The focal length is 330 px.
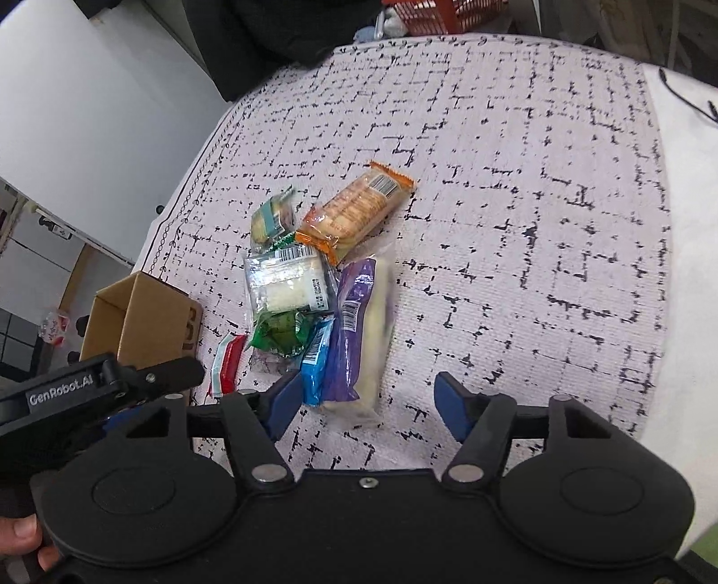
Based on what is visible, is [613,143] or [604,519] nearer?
[604,519]

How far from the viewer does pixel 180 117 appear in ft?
3.916

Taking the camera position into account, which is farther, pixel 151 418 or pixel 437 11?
pixel 437 11

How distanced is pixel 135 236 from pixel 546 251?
5.016ft

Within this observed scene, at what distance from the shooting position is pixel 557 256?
212 mm

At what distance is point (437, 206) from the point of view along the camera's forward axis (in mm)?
268

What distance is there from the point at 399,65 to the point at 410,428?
0.425m

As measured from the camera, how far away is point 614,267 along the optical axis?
0.631 feet

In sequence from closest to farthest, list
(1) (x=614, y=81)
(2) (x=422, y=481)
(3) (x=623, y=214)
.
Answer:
(2) (x=422, y=481) → (3) (x=623, y=214) → (1) (x=614, y=81)

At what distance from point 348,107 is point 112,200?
1.256 m

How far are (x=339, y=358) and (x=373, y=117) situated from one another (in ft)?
0.917

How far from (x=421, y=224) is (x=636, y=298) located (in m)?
0.180

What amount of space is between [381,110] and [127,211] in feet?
4.311

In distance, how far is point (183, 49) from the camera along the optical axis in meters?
1.045

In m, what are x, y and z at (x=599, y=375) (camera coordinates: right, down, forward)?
(0.151, 0.052, 0.176)

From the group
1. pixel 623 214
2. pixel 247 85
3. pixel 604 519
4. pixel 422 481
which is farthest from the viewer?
pixel 247 85

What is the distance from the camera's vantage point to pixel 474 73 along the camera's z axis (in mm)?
311

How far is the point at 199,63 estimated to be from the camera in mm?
1143

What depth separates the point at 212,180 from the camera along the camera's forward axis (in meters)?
0.460

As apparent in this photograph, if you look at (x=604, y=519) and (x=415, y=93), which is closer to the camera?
(x=604, y=519)

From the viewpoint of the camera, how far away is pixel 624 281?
7.32 inches

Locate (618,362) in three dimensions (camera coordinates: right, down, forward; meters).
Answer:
(0.165, 0.044, 0.173)

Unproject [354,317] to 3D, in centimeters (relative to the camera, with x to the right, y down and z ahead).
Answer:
(-0.9, 1.5, 22.7)
